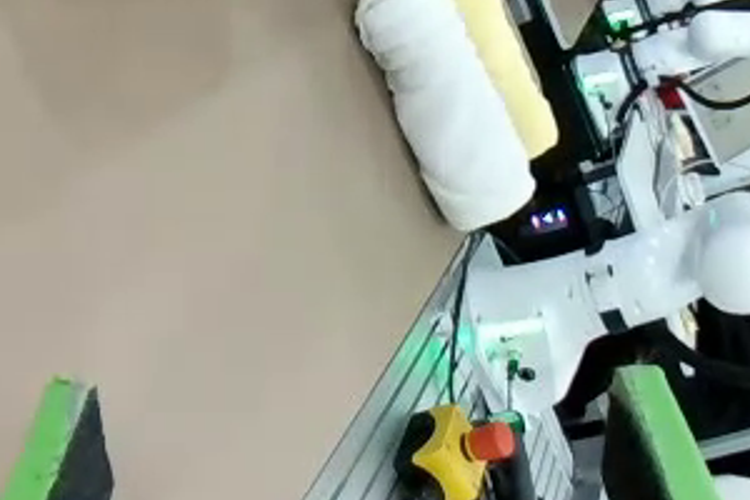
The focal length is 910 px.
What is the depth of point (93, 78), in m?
0.433
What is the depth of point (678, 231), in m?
1.019
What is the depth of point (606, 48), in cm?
209.7
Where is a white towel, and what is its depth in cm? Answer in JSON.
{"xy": [453, 118], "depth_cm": 71.3}
